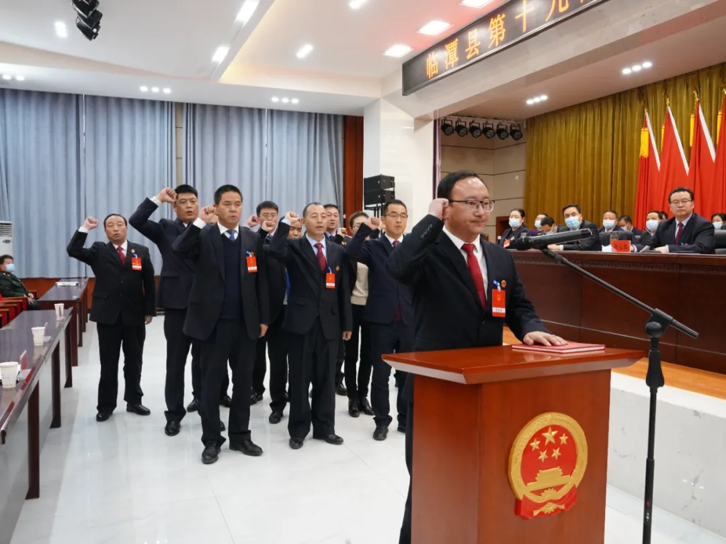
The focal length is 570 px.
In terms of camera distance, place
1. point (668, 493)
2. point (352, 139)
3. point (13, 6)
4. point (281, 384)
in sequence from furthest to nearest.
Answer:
point (352, 139) → point (13, 6) → point (281, 384) → point (668, 493)

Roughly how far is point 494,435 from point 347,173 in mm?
9096

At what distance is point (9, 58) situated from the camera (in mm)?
6984

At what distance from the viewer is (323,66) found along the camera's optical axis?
26.3ft

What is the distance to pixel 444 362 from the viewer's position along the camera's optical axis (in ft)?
4.32

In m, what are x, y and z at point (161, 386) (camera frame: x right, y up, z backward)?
(-1.65, -0.94, -4.68)

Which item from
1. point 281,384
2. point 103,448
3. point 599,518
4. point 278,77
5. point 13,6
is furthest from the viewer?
point 278,77

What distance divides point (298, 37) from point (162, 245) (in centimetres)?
407

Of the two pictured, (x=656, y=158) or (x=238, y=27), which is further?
(x=656, y=158)

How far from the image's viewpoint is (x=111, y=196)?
8984 mm

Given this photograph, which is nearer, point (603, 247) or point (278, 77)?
point (603, 247)

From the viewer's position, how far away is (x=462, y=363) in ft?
4.24

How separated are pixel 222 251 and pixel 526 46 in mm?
4327

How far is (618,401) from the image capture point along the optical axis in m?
2.74

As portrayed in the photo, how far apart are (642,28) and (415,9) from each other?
2.35 meters

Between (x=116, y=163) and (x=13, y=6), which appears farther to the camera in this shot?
(x=116, y=163)

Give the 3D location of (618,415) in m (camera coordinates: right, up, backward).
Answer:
(1.23, -0.69, -2.75)

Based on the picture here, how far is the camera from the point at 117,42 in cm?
636

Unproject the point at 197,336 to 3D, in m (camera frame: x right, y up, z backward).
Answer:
(-0.84, -0.33, -2.91)

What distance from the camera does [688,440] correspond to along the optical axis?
2.42 meters

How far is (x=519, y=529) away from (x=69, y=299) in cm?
510

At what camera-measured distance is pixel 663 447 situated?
99.1 inches

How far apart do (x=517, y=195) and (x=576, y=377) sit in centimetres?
1044
